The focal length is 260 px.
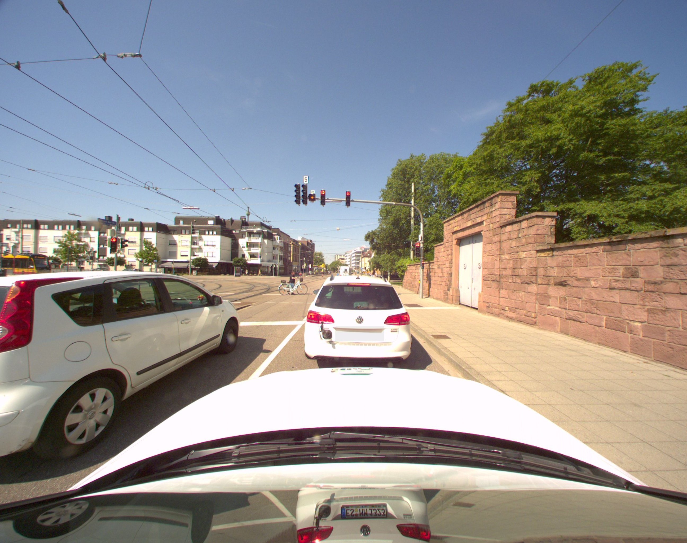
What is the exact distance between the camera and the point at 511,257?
7.30 meters

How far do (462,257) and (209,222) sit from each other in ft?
235

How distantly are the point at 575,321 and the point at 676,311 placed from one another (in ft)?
5.63

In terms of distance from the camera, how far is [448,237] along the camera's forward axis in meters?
12.1

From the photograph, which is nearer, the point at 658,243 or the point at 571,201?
the point at 658,243

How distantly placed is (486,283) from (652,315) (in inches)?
183

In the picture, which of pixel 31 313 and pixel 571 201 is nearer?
pixel 31 313

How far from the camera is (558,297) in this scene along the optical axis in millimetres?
5724

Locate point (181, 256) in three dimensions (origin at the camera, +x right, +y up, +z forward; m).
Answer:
(-41.97, 3.38, 64.67)

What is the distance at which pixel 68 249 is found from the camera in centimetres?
5362

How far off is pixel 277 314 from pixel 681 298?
29.7 feet

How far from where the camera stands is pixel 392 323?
389 cm

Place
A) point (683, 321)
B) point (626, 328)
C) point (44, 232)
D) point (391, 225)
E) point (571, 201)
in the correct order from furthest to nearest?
1. point (44, 232)
2. point (391, 225)
3. point (571, 201)
4. point (626, 328)
5. point (683, 321)

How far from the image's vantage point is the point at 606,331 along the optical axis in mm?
4641

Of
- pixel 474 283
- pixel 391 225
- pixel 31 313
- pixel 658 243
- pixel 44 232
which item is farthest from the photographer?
pixel 44 232

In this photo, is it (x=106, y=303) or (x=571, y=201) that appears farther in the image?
(x=571, y=201)

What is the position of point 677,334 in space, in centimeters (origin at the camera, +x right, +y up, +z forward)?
(467, -90, 364)

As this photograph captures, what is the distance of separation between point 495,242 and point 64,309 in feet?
30.4

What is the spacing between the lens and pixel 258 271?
70965 millimetres

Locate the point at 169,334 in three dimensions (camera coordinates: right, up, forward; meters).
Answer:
(-2.23, -0.79, 3.19)

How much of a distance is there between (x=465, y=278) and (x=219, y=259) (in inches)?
2603

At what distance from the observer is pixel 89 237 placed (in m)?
61.9

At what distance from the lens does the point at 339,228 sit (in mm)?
42053
